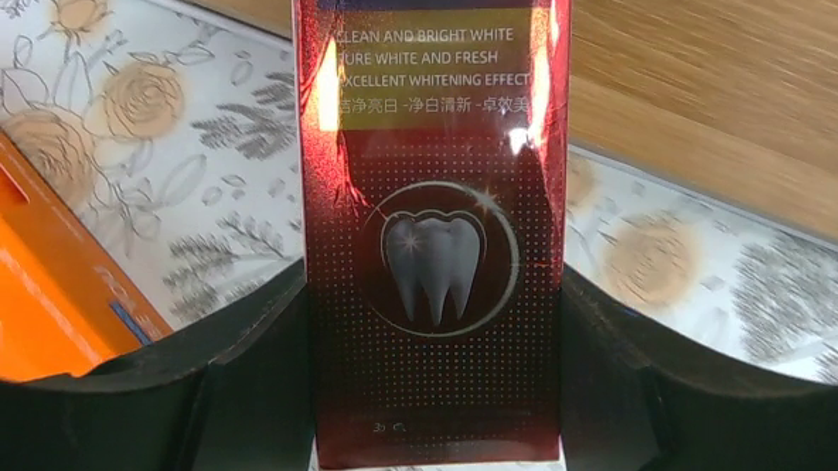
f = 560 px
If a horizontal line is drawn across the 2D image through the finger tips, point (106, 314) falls below it.
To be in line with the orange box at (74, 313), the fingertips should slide 3.8 inches to the left.
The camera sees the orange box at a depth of 5.7 inches.
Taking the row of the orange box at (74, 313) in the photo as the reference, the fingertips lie above it.
